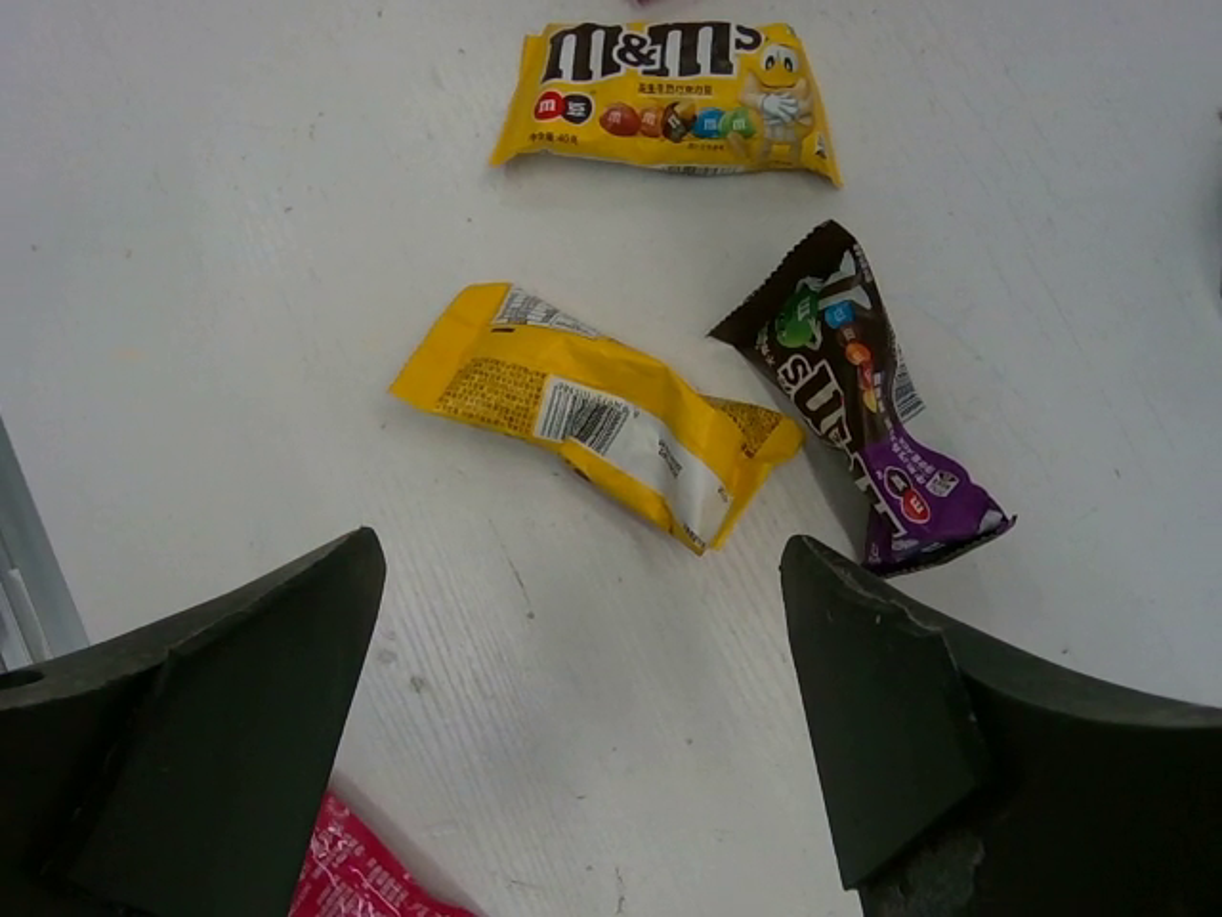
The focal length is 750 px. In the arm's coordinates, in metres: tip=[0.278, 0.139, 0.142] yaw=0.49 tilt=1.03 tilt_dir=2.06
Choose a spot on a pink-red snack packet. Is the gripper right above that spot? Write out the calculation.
Pink-red snack packet: at (354, 877)
Going straight down, the gripper lands at: (594, 565)
Offset right in the picture ≈ -0.082 m
Offset up in the picture ≈ -0.108 m
Picture right, in the arm's axes = (cos(yaw), sin(yaw)) = (cos(0.49), sin(0.49)) = (0.882, 0.471)
Picture up, in the arm's axes = (-sin(yaw), cos(yaw)) = (-0.471, 0.882)
Move = offset right × picture right + offset up × picture up = -0.082 × (0.882, 0.471) + (-0.108) × (-0.471, 0.882) = (-0.021, -0.134) m
Goal = tip + move = (0.278, 0.139) + (-0.021, -0.134) = (0.257, 0.005) m
Distance to move = √((-0.021)² + (-0.134)²) = 0.136 m
Lined up (within 0.02 m)? 0.136 ≥ 0.02, so no
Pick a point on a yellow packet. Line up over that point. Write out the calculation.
Yellow packet: at (503, 363)
Going straight down, the gripper lands at: (594, 565)
Offset right in the picture ≈ -0.030 m
Offset up in the picture ≈ 0.066 m
Picture right, in the arm's axes = (cos(yaw), sin(yaw)) = (cos(0.49), sin(0.49)) = (0.882, 0.471)
Picture up, in the arm's axes = (-sin(yaw), cos(yaw)) = (-0.471, 0.882)
Move = offset right × picture right + offset up × picture up = -0.030 × (0.882, 0.471) + 0.066 × (-0.471, 0.882) = (-0.058, 0.044) m
Goal = tip + move = (0.278, 0.139) + (-0.058, 0.044) = (0.220, 0.183) m
Distance to move = √((-0.058)² + 0.044²) = 0.073 m
Lined up before moving (within 0.02 m)? 0.073 ≥ 0.02, so no
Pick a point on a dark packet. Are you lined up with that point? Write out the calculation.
Dark packet: at (816, 333)
Going straight down, the gripper lands at: (594, 565)
Offset right in the picture ≈ 0.074 m
Offset up in the picture ≈ 0.076 m
Picture right, in the arm's axes = (cos(yaw), sin(yaw)) = (cos(0.49), sin(0.49)) = (0.882, 0.471)
Picture up, in the arm's axes = (-sin(yaw), cos(yaw)) = (-0.471, 0.882)
Move = offset right × picture right + offset up × picture up = 0.074 × (0.882, 0.471) + 0.076 × (-0.471, 0.882) = (0.029, 0.102) m
Goal = tip + move = (0.278, 0.139) + (0.029, 0.102) = (0.307, 0.241) m
Distance to move = √(0.029² + 0.102²) = 0.106 m
Lined up (within 0.02 m)? 0.106 ≥ 0.02, so no
